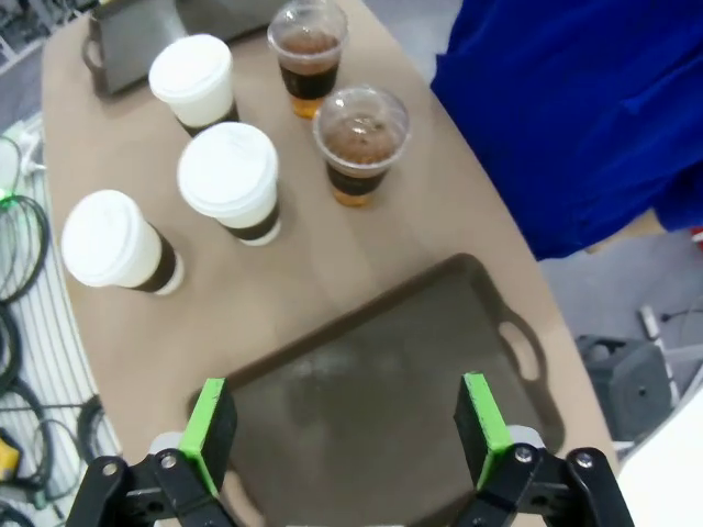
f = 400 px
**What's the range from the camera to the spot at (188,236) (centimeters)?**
47.7 centimeters

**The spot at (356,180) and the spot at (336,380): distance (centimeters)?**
22.5 centimeters

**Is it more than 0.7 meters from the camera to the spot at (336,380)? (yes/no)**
No

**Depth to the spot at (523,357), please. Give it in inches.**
18.4 inches

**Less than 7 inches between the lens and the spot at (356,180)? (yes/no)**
No

